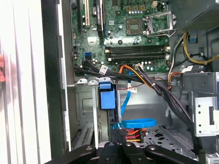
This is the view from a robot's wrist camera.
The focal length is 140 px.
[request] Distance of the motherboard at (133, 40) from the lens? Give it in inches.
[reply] 13.5 in
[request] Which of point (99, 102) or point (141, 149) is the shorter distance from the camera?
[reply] point (141, 149)
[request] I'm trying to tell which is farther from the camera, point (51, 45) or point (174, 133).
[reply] point (174, 133)
